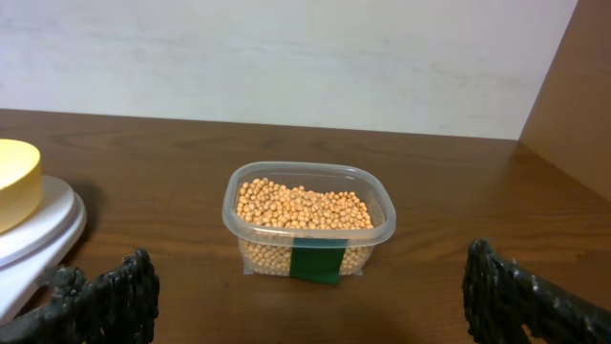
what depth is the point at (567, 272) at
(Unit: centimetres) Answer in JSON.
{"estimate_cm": 35.2}
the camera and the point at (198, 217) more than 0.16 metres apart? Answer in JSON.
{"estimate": true}
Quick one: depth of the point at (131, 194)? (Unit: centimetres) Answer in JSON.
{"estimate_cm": 39.1}
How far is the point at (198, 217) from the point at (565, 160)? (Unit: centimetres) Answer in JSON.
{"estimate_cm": 67.3}
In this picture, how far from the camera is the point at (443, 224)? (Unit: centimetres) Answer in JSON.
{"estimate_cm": 40.7}
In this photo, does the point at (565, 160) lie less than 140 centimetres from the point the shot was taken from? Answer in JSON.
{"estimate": true}
